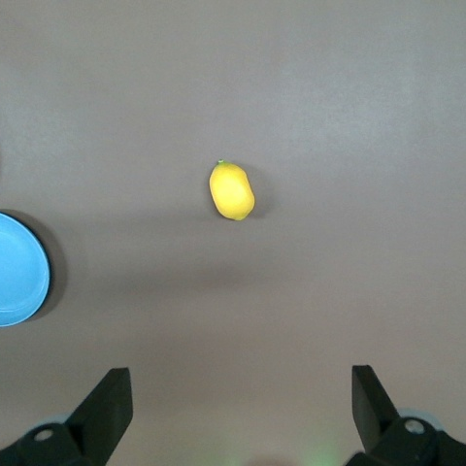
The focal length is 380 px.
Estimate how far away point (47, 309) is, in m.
0.642
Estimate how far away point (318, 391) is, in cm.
65.2
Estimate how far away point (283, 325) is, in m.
0.632
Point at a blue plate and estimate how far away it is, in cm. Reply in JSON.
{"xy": [0, 259], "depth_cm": 61.4}
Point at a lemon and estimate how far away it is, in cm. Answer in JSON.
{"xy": [229, 184], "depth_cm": 53.6}
